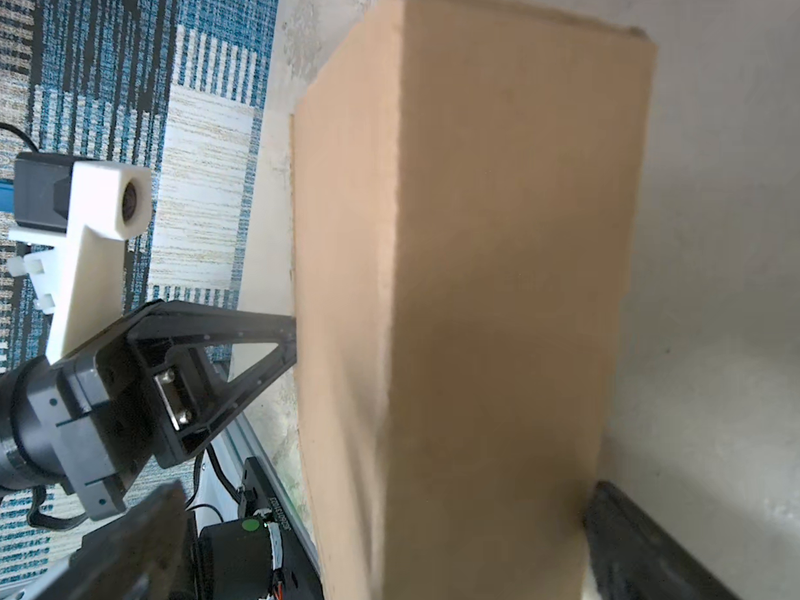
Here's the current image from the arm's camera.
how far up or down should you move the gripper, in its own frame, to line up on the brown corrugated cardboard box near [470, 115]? 7.6 cm up
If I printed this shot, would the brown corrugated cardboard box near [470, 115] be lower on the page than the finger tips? no
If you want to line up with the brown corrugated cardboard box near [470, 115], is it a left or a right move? right
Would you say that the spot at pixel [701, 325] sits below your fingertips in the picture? no
